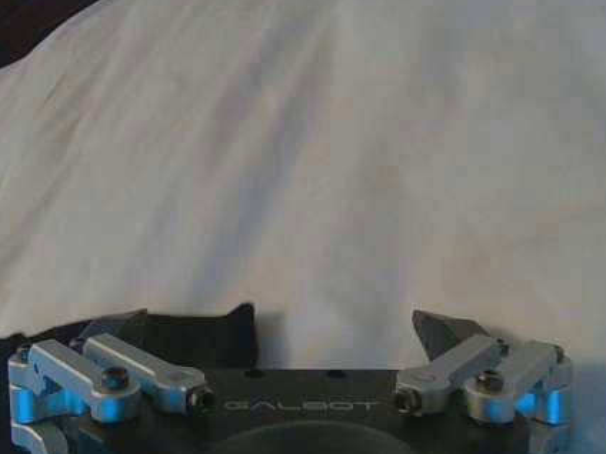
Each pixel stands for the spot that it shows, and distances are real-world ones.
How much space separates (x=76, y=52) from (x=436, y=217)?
0.809m

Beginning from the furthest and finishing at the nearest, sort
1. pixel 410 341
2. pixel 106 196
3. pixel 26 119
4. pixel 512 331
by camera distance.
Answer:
pixel 26 119, pixel 106 196, pixel 410 341, pixel 512 331

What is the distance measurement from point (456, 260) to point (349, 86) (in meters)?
0.159

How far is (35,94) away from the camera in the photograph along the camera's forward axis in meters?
0.783

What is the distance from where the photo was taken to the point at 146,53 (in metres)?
0.642

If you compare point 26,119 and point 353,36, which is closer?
point 353,36

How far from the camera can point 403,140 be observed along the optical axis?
28.3cm

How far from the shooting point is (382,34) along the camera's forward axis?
1.164ft

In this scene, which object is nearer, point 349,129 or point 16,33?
point 349,129

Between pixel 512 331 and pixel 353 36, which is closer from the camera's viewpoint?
pixel 512 331

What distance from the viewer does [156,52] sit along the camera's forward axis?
621mm

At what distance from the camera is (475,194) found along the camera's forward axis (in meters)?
0.236

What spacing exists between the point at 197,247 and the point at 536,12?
0.216 meters

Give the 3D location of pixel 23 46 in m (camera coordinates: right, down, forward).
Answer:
(-1.363, -0.882, 2.575)

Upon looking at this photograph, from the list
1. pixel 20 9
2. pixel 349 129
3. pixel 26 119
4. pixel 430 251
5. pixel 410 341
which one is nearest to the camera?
pixel 410 341

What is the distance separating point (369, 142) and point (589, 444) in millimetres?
180

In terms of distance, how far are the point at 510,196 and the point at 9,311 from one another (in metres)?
0.326

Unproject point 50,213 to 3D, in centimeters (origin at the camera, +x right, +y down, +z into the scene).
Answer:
(-21.1, -1.1, 45.3)

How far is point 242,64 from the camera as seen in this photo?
1.449ft

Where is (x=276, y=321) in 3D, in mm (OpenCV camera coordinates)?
(-12, 42, 253)

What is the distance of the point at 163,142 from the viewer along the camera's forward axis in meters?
0.422

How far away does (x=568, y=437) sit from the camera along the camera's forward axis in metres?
0.159

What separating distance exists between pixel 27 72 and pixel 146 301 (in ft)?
2.898
